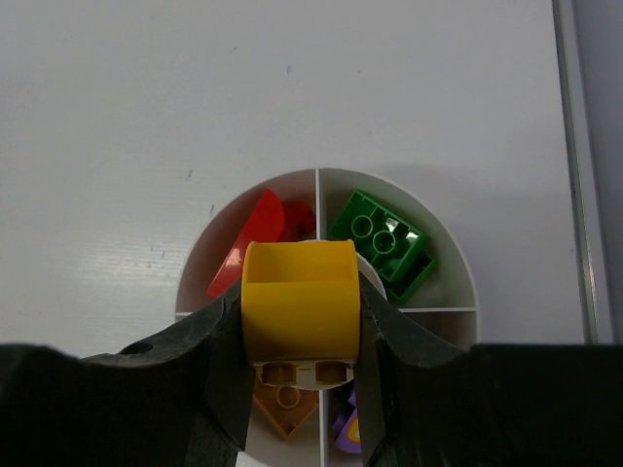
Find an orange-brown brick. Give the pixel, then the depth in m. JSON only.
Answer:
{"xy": [285, 402], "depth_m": 0.199}

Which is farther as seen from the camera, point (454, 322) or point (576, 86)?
point (576, 86)

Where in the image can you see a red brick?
(255, 236)

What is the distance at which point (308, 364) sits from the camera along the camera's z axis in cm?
11.0

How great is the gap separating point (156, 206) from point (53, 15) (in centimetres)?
22.3

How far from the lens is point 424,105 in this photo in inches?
11.64

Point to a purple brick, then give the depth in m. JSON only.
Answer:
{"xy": [348, 429], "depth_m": 0.179}

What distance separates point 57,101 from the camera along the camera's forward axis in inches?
13.17

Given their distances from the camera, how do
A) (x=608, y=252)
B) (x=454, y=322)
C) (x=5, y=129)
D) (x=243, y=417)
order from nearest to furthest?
(x=243, y=417)
(x=454, y=322)
(x=608, y=252)
(x=5, y=129)

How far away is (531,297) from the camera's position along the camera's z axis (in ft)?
0.855

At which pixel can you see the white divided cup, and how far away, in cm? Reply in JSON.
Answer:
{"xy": [197, 263], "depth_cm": 19.7}

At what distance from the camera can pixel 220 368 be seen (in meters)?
0.084

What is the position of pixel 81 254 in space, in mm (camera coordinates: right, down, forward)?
(-191, 18, 304)

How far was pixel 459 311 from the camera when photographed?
17.8cm

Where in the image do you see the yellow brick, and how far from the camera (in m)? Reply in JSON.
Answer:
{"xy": [298, 300], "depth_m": 0.102}

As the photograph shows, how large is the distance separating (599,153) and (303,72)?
241 mm

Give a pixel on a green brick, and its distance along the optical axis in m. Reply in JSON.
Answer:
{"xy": [383, 243], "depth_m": 0.215}

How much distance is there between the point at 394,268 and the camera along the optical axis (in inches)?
8.23

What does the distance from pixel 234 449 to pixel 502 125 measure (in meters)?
0.282

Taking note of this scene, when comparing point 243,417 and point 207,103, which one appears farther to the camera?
point 207,103

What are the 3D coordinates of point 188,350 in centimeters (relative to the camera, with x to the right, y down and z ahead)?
(-2.5, 2.3, 7.2)

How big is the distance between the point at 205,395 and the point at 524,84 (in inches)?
12.44

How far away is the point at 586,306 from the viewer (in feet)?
0.859
